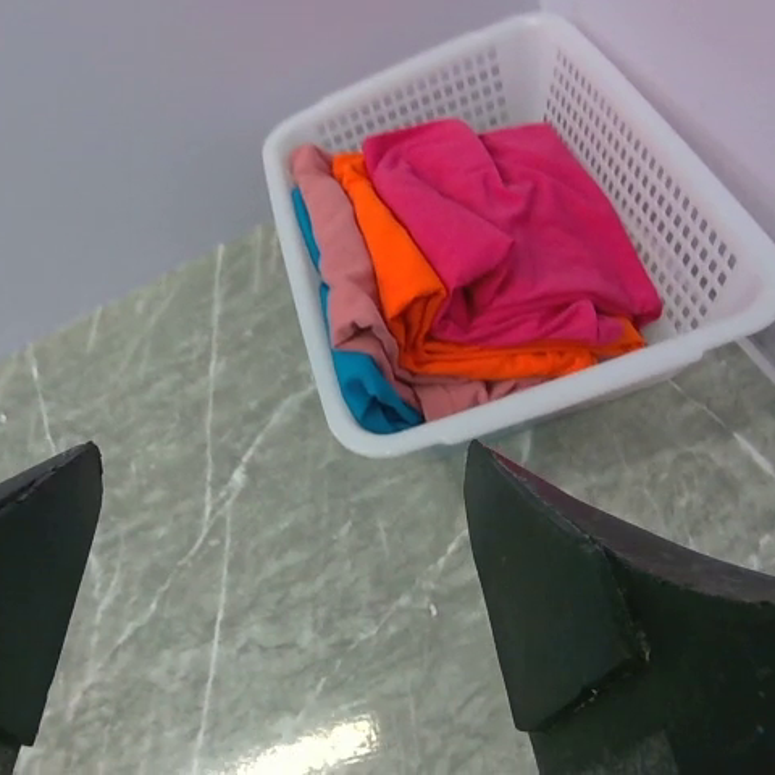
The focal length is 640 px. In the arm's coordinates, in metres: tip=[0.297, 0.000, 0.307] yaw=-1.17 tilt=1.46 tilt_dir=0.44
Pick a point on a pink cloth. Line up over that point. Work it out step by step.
Pink cloth: at (527, 246)
Where the gripper would land: (479, 665)
Error right in the picture ≈ 0.081 m
Error up in the picture ≈ 0.248 m
Picture right, in the arm's axes = (cos(yaw), sin(yaw)) = (cos(-1.17), sin(-1.17)) = (0.390, -0.921)
Picture up, in the arm's axes = (-sin(yaw), cos(yaw)) = (0.921, 0.390)
Move = error right * picture right + error up * picture up = 0.081 * (0.390, -0.921) + 0.248 * (0.921, 0.390) = (0.260, 0.022) m
Goal = tip + move = (0.297, 0.000) + (0.260, 0.022) = (0.557, 0.022) m
Length of the move = sqrt(0.260^2 + 0.022^2) = 0.261 m
Lined up already (within 0.02 m)? 0.261 >= 0.02, so no
